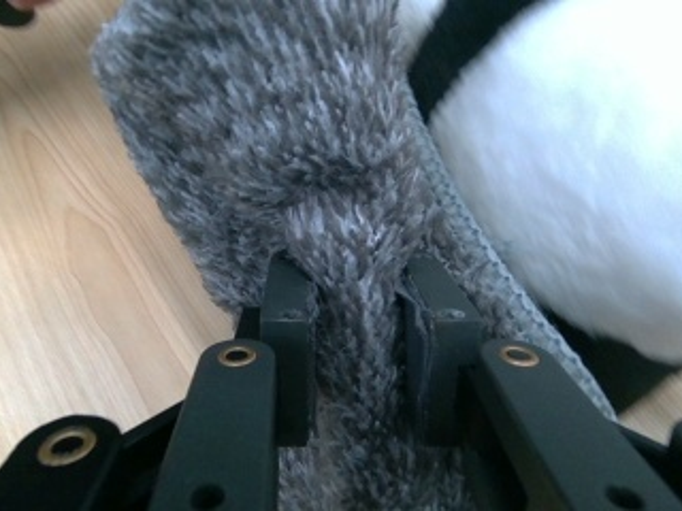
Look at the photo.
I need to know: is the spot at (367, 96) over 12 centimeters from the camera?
Nope.
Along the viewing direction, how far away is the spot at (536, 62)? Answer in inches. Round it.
4 inches.
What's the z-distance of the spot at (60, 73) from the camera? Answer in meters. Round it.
0.25 meters.
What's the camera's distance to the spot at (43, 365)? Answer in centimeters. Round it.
19 centimeters.
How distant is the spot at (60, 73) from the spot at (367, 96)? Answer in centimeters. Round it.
24 centimeters.
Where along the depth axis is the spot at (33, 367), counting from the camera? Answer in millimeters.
193 millimeters.
